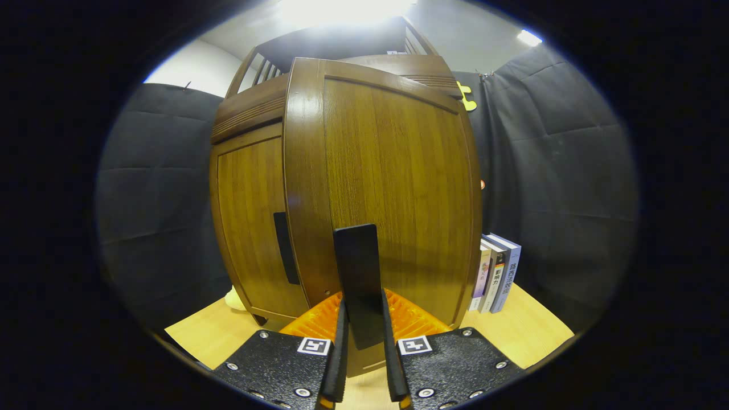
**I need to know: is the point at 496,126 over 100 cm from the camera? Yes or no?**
no

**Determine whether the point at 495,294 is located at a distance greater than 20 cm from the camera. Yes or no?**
yes

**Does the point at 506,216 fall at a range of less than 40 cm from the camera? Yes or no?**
no

